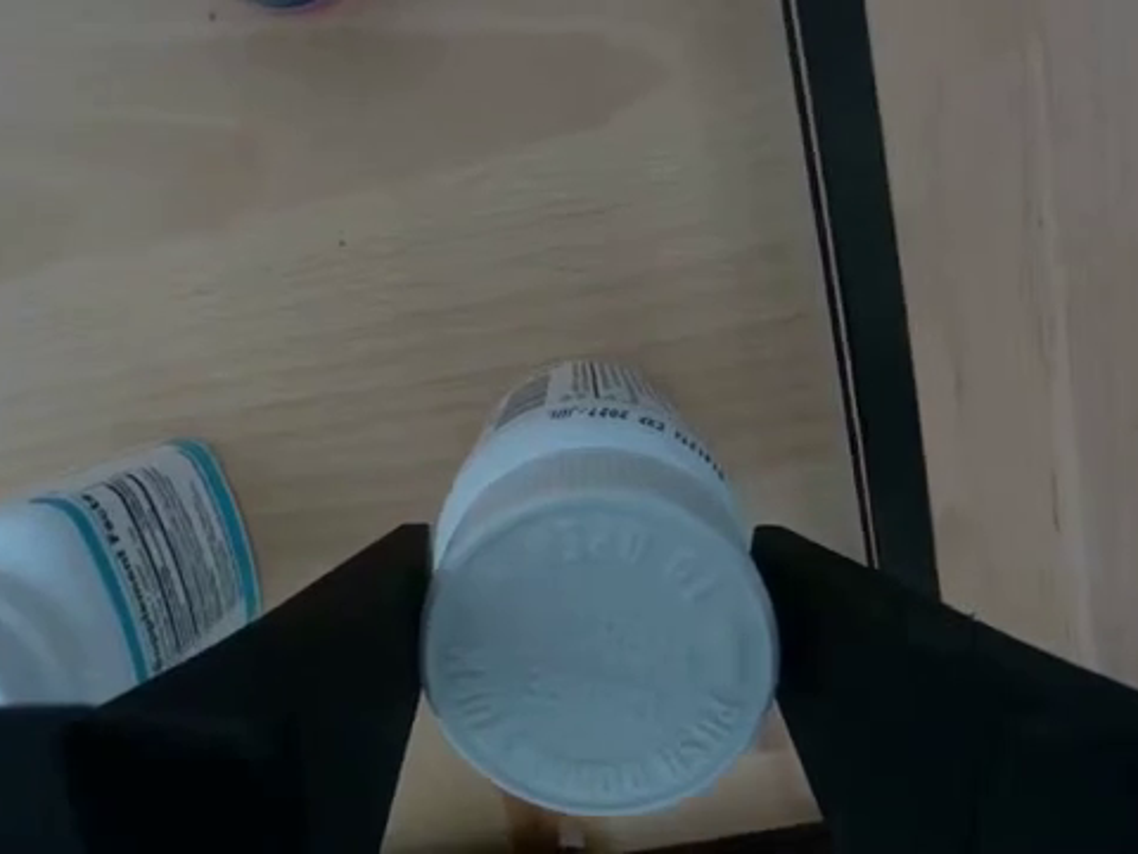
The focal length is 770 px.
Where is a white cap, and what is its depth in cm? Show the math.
Pixel: (601, 625)
Edge pixels: (425, 631), (774, 631)
Size in the image = 774 − 425 = 349 px
Real size ≈ 4.0 cm
Distance = focal length × real size / size in the image = 770 × 4.0 / 349 = 8.8 cm
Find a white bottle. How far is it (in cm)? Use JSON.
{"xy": [50, 594], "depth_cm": 12.2}
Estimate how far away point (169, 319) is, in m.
0.182
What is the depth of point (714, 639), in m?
0.089
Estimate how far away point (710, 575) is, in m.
0.088
